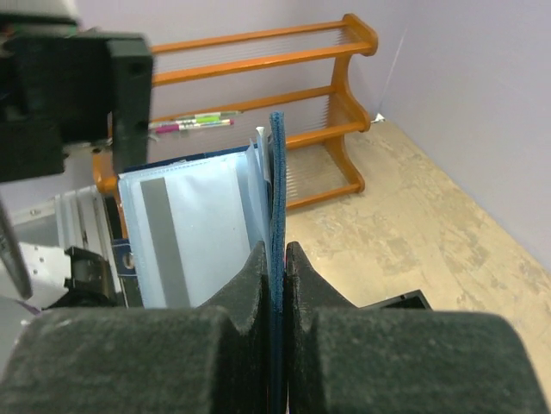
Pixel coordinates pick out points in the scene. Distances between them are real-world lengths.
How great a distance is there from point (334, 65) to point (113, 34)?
59.0 cm

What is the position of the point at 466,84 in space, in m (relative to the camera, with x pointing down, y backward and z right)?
(-0.259, -0.681, 0.377)

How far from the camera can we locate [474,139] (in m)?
0.704

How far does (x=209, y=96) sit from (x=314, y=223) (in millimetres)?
325

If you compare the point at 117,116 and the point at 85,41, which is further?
the point at 117,116

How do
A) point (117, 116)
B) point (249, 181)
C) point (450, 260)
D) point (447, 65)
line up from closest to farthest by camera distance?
point (249, 181)
point (117, 116)
point (450, 260)
point (447, 65)

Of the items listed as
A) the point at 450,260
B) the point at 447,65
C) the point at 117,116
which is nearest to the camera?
the point at 117,116

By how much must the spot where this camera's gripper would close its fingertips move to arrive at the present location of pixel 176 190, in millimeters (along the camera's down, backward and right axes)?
(-26, -11, -49)

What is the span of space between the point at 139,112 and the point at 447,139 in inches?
29.51

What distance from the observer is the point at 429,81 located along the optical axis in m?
0.762

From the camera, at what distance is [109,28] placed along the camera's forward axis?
1.632 feet

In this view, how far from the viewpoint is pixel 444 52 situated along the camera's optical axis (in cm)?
69.9

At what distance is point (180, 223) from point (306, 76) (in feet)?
2.058

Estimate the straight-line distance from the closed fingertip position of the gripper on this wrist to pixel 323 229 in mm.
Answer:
543

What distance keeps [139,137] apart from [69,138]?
43mm

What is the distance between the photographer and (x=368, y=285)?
0.613 metres

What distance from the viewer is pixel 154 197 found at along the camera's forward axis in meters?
0.161

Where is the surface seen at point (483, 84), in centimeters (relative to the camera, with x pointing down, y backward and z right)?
(-24.5, -64.7, 39.2)

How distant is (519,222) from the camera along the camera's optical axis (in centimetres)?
67.3

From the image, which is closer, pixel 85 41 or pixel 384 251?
pixel 85 41

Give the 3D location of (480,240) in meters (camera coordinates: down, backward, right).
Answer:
(0.059, -0.687, 0.409)

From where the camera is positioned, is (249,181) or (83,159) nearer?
(249,181)

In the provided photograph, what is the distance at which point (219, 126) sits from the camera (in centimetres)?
63.6

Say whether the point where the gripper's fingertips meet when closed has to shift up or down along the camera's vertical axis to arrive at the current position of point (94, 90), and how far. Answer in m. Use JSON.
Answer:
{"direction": "up", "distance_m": 0.081}

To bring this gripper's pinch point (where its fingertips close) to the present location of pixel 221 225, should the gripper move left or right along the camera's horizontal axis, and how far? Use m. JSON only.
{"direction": "left", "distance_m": 0.027}

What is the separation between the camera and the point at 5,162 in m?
0.184

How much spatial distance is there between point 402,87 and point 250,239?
2.684ft
